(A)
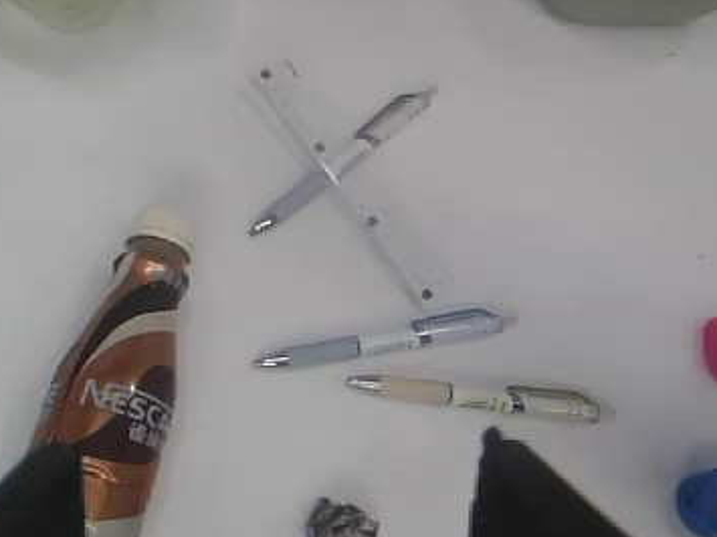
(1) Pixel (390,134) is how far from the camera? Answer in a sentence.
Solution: Pixel (390,134) sits about 572 millimetres away.
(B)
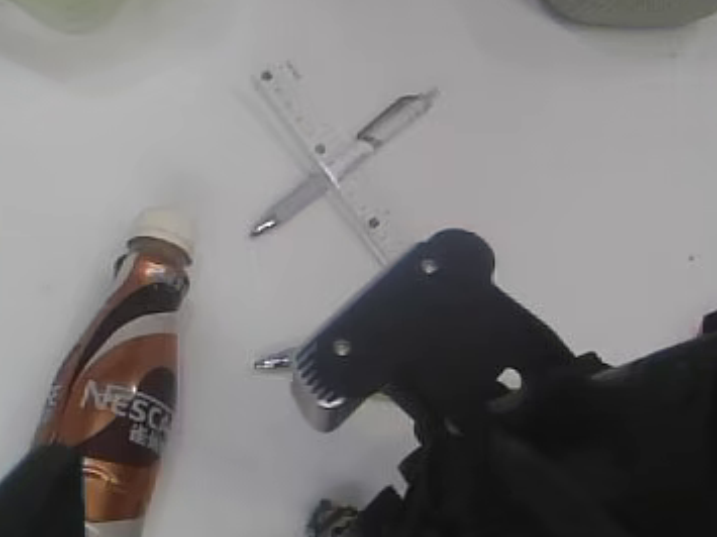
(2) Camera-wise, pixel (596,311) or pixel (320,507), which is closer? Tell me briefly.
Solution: pixel (320,507)
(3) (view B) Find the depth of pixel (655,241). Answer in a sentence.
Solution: Pixel (655,241) sits about 608 millimetres away.
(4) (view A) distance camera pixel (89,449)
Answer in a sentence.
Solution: Its depth is about 411 millimetres.
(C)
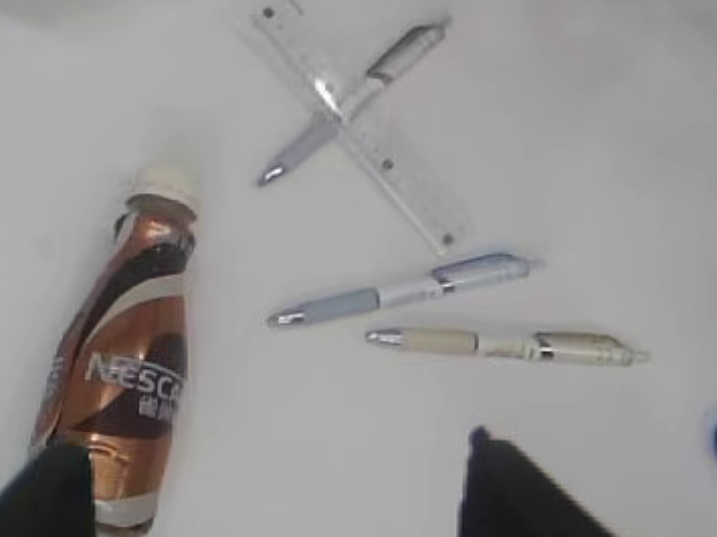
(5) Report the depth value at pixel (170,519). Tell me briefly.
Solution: 446 millimetres, roughly.
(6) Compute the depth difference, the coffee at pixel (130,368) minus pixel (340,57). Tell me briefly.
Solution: -132 millimetres, approximately.
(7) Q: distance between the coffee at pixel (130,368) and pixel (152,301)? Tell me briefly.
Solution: Best guess: 32 millimetres.
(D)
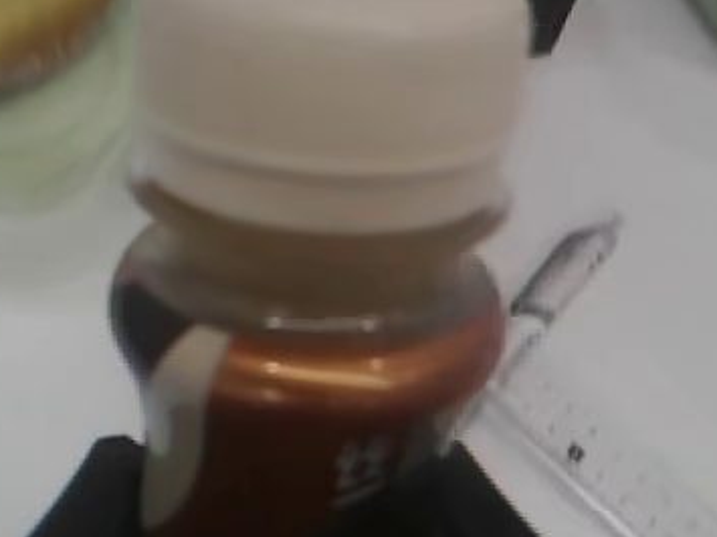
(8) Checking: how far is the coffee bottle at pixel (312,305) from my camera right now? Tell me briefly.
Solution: 79 millimetres from the camera.
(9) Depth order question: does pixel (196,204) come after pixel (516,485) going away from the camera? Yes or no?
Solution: no
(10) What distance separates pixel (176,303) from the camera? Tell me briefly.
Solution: Close to 80 millimetres.
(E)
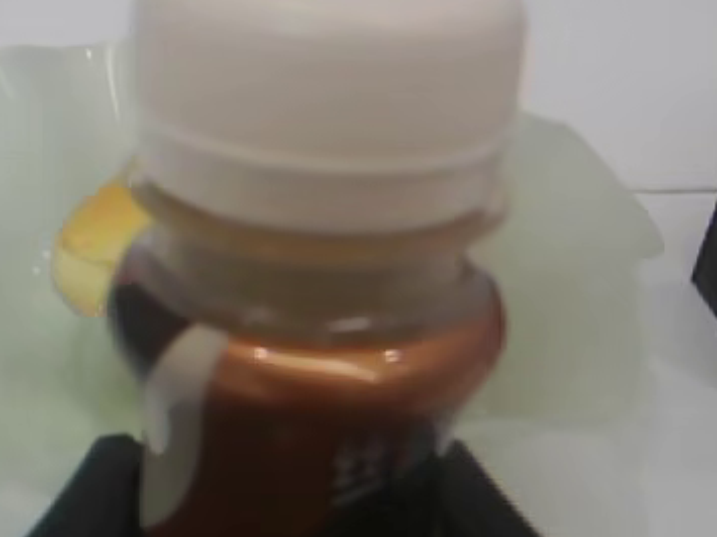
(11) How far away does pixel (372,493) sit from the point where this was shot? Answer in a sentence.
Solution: It's 84 millimetres away.
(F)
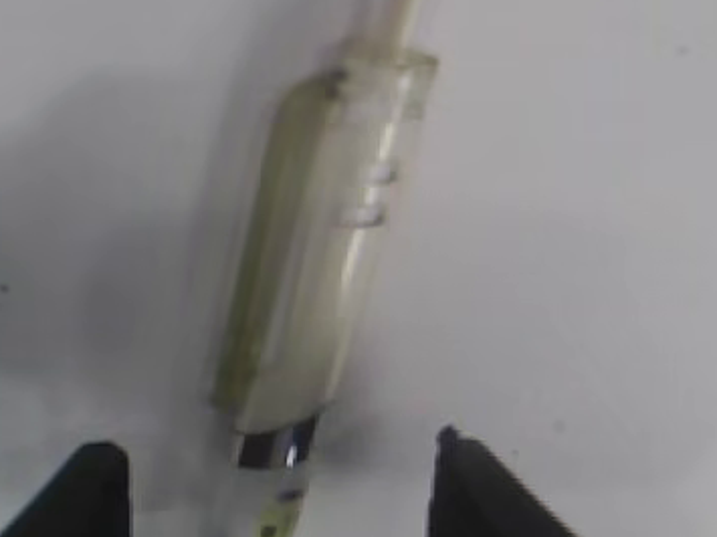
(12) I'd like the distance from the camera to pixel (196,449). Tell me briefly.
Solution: 128 millimetres or so.
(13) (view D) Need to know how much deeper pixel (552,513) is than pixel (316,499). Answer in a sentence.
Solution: My estimate is 240 millimetres.
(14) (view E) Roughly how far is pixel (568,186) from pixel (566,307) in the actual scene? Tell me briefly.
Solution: About 45 millimetres.
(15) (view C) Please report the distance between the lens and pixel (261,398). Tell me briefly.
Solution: Maybe 472 millimetres.
